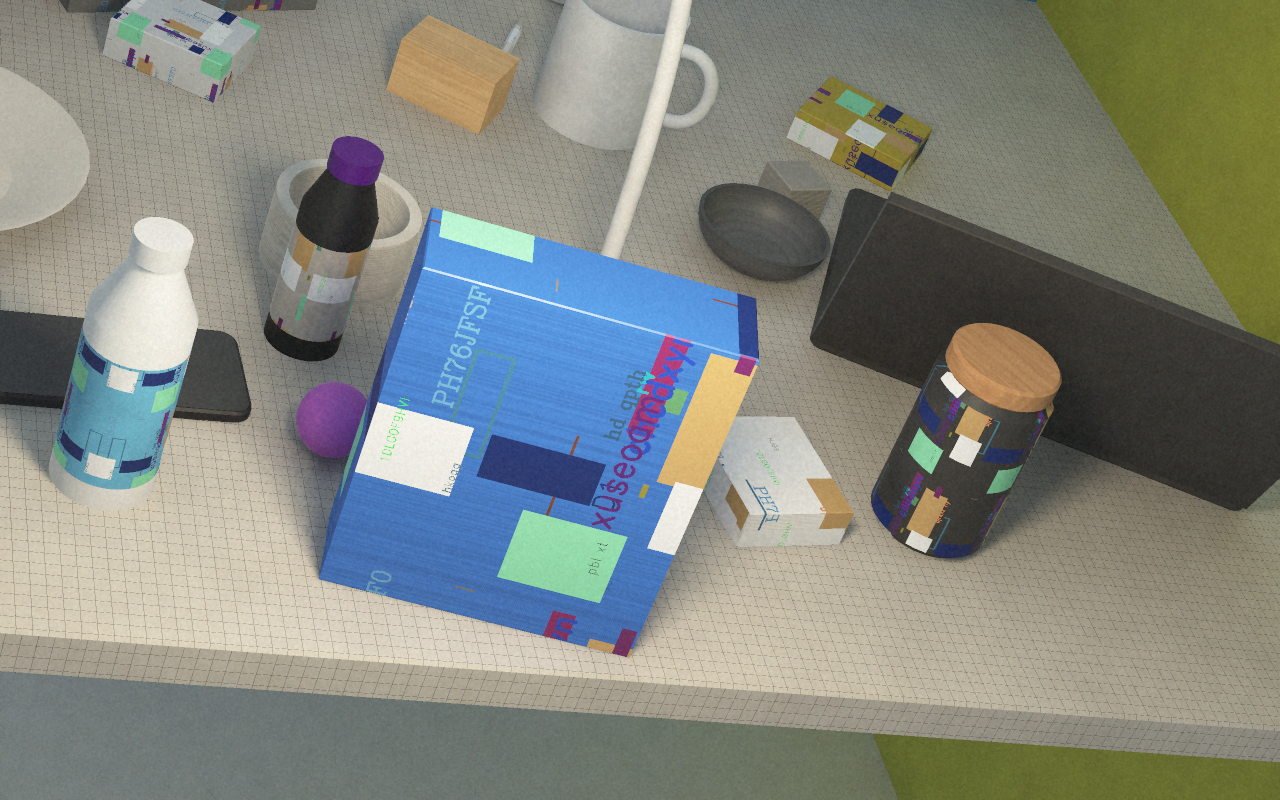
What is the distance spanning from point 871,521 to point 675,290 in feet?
1.046

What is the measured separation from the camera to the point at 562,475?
130.6 centimetres

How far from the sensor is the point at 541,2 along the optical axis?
6.379 ft

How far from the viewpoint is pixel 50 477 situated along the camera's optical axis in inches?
52.93

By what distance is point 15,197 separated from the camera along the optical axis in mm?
1518

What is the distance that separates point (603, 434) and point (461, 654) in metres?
0.147

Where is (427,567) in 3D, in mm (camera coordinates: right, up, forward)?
(-112, -88, 1343)

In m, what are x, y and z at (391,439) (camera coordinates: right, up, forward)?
(-0.126, -0.020, 1.293)

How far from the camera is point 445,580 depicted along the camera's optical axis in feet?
4.423

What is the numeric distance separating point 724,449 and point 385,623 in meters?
0.269

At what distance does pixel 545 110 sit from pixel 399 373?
1.866 feet

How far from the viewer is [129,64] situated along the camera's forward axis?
1683 millimetres

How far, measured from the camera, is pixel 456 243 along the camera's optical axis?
1.257 metres

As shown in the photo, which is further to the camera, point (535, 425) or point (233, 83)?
point (233, 83)

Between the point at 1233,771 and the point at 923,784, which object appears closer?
the point at 1233,771

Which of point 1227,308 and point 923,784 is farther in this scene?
point 923,784

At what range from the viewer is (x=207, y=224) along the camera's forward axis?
5.158ft
